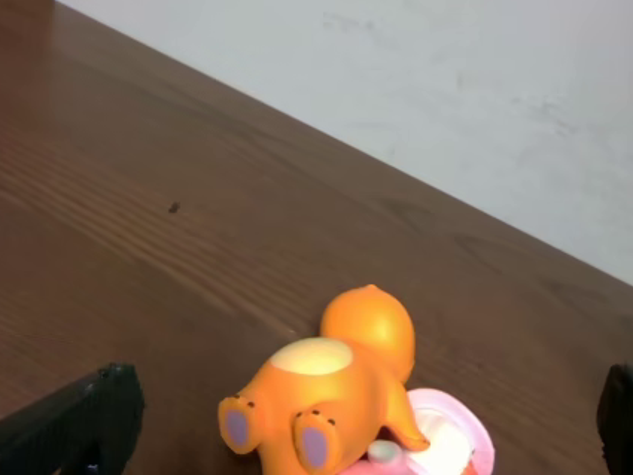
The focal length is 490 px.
Q: Looking at this photo, which side of the pink-white toy @ (456, 462) holds the orange toy @ (323, 395), left or right?
(1) right (2) left
A: 2
Q: To start with the leftmost of the two items in the image, which should the arm pick up, the orange toy @ (323, 395) or the pink-white toy @ (456, 462)?
(1) the orange toy (2) the pink-white toy
A: 1
